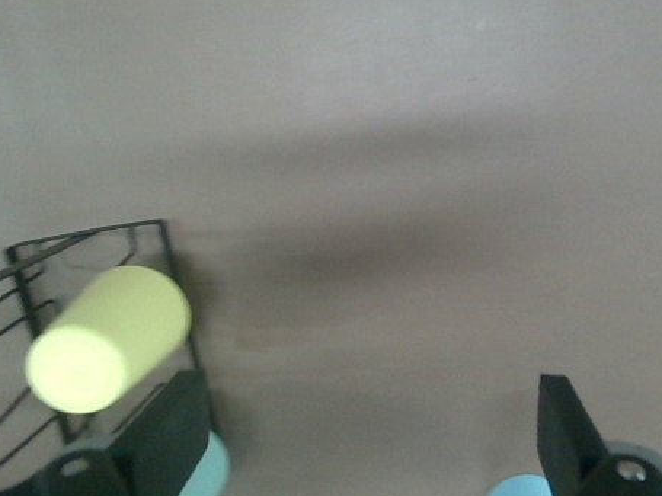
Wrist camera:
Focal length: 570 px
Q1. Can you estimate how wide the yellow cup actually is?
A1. 6.7 cm

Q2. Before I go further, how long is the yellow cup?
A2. 11.0 cm

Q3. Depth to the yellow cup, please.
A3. 33.2 cm

